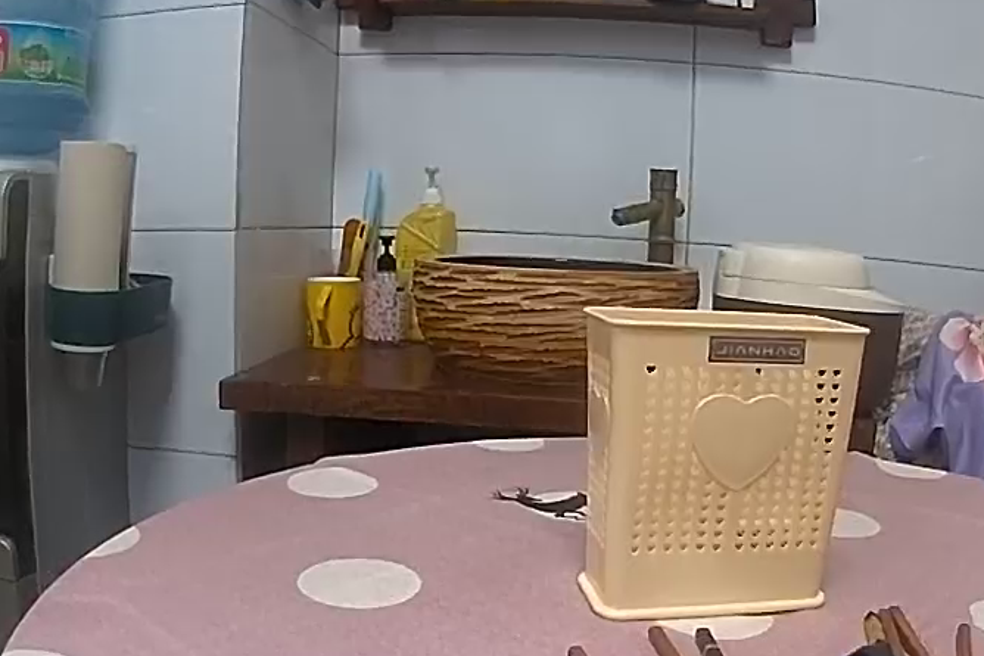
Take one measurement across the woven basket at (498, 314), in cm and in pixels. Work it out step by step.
Real size ≈ 14.3 cm
Opposite edges: (551, 380), (557, 259)
Size in pixels = √((557 - 551)² + (380 - 259)²) = 121 px
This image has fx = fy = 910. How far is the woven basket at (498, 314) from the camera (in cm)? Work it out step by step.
Distance from the camera = focal length × real size / size in pixels = 910 × 14.3 / 121 = 107.5 cm
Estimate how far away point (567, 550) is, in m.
0.552
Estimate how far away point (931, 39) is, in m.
1.280
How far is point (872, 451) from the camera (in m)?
0.975
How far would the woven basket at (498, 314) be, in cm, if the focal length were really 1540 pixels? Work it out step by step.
Distance from the camera = focal length × real size / size in pixels = 1540 × 14.3 / 121 = 182.0 cm
